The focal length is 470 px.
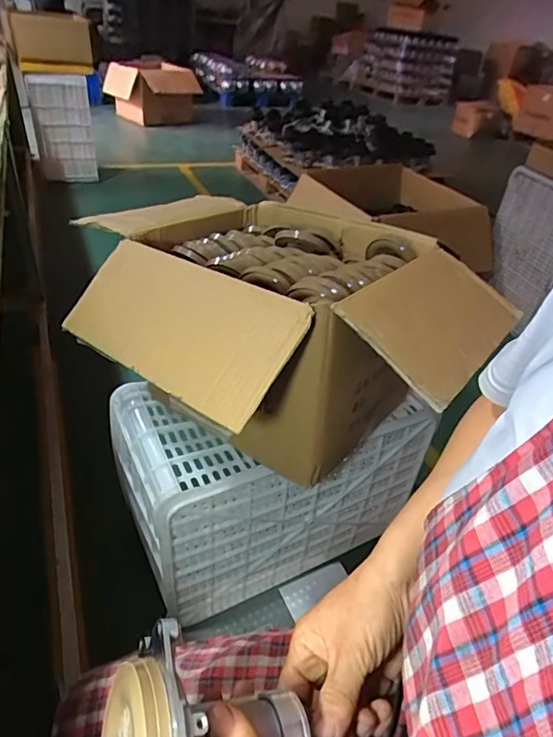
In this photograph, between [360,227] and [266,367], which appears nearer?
[266,367]

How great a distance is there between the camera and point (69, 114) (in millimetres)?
2123

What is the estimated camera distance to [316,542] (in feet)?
3.431

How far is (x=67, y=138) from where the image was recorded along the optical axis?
217.1 cm

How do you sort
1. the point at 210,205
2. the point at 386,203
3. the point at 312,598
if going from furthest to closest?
the point at 386,203
the point at 312,598
the point at 210,205

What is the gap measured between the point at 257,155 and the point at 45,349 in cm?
177.0

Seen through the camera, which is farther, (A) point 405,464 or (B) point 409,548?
(A) point 405,464

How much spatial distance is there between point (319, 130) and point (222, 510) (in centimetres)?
221.4

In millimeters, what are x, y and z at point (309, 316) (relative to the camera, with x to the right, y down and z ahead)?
(40, -63, 564)

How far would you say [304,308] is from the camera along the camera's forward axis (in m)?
0.570

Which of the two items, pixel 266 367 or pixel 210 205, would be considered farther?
pixel 210 205

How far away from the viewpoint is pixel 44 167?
85.03 inches

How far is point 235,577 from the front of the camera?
38.07 inches

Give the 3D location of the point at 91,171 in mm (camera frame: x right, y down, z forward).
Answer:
(-934, -994, 2354)

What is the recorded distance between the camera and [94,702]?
1.481 feet

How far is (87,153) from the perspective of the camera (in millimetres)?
2323

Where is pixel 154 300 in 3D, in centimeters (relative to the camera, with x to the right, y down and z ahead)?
(-17.0, -9.4, 65.2)

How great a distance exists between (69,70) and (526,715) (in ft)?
8.228

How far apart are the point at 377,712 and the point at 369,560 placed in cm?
9.5

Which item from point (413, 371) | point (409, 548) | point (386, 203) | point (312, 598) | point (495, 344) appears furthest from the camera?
point (386, 203)

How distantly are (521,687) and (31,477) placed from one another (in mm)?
1307

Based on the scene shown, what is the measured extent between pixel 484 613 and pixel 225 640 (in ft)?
1.223

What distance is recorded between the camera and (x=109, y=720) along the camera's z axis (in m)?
0.273
